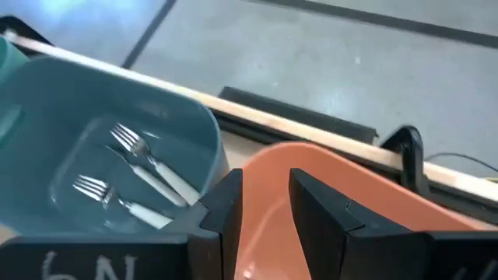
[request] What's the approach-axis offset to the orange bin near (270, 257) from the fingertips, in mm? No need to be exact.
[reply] 119 mm.
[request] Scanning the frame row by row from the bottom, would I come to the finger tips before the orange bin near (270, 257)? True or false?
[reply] False.
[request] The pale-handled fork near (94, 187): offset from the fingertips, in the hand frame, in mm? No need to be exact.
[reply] Left: 216 mm / down: 123 mm / forward: 197 mm.
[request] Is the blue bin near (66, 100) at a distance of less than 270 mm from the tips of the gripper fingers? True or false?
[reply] False.
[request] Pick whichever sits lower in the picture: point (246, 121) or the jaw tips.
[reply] The jaw tips.
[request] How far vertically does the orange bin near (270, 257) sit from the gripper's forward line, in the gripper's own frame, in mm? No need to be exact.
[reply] Down: 163 mm.
